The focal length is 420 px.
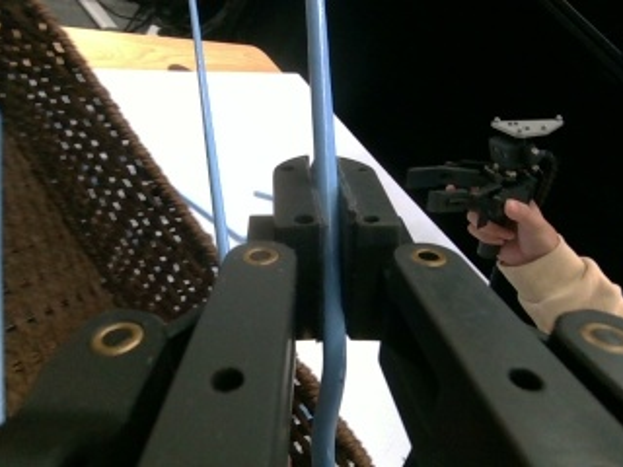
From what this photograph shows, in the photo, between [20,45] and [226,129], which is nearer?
[20,45]

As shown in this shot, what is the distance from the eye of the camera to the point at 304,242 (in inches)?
3.48

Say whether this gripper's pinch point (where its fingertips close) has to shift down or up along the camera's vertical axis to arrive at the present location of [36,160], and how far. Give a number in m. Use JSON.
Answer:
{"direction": "up", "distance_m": 0.053}

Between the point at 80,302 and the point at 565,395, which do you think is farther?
the point at 80,302

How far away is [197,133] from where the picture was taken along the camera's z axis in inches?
18.98

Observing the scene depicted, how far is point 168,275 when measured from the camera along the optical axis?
0.836ft

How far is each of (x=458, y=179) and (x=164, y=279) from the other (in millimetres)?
382

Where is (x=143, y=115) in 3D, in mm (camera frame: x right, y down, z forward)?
(-180, -126, 444)

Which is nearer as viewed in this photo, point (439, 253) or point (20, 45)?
point (439, 253)

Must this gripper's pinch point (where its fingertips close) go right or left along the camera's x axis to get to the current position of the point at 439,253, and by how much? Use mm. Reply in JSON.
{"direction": "right", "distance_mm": 24}

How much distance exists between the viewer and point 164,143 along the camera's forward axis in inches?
17.31

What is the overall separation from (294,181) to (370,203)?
0.022m

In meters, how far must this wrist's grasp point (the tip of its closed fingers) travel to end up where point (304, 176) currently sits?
0.011

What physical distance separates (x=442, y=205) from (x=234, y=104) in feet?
1.006

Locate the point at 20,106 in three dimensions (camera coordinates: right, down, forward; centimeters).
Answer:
(-22.2, -9.7, 31.1)

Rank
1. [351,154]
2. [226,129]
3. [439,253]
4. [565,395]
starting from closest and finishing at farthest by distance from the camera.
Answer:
[565,395]
[439,253]
[226,129]
[351,154]

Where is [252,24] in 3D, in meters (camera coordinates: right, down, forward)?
(-0.228, -0.800, 1.602)

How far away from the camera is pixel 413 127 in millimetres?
1332

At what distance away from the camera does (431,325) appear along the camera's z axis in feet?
0.211

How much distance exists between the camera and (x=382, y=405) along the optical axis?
39.9 cm

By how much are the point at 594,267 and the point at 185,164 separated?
48.5 centimetres

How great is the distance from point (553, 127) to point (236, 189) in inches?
13.69

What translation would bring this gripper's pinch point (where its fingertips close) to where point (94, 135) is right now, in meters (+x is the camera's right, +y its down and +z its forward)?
(-0.139, -0.058, 0.156)

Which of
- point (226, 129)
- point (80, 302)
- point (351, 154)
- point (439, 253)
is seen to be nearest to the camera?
point (439, 253)

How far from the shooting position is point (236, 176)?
477 millimetres

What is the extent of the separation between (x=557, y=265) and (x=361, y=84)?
1.043 metres

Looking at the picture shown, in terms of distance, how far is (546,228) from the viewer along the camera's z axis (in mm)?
483
